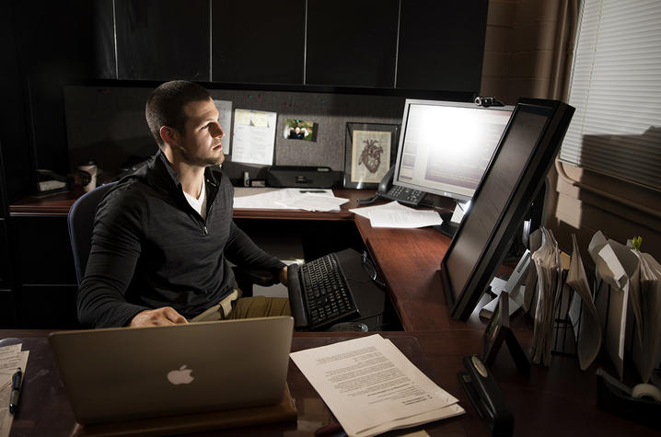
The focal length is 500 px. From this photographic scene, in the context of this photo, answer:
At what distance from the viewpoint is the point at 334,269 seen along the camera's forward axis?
1645mm

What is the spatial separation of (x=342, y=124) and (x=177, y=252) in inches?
57.1

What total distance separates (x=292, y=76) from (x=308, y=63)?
0.33 feet

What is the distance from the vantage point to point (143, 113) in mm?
2650

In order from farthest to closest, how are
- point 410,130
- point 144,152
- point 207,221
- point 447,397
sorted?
1. point 144,152
2. point 410,130
3. point 207,221
4. point 447,397

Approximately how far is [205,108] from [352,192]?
1.21 metres

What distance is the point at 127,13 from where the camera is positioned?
91.7 inches

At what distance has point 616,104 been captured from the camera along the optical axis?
6.34 feet

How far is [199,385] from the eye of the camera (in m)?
0.72

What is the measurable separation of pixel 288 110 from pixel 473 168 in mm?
1166

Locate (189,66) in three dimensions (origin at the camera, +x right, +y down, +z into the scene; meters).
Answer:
(-0.67, -0.72, 2.39)

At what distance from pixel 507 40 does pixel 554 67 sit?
44cm

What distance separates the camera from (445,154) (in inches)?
81.2

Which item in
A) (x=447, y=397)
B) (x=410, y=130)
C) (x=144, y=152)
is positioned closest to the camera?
(x=447, y=397)

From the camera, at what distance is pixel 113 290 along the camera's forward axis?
1349mm

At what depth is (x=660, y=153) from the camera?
1661 mm

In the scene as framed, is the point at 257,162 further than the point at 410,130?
Yes

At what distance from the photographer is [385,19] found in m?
2.38

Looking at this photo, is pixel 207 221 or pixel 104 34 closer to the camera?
pixel 207 221

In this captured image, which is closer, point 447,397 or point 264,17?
point 447,397

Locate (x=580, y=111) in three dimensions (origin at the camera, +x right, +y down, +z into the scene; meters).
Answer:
(1.08, -0.46, 2.18)

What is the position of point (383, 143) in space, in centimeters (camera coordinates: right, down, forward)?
(29, -41, 273)

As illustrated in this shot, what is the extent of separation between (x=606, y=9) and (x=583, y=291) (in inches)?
63.6
